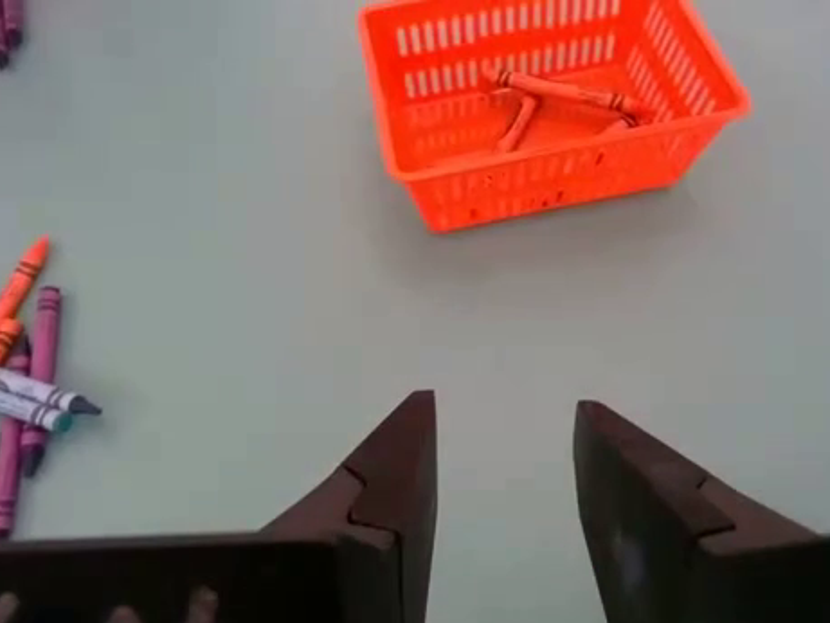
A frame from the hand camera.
> To keep clear of the pink crayon at (x=45, y=326), should the operator jog the gripper to the right or left, as seen in the camera image?
A. left
B. right
B
> Which half of the photo, right or left, would you crop off to get rid of the part of the basket at (x=625, y=45)?
A. left
B. right
B
> For someone facing the lens head-on, which arm, left or right, could reach the basket at (x=625, y=45) without crossing their body?
A. right
B. left
B
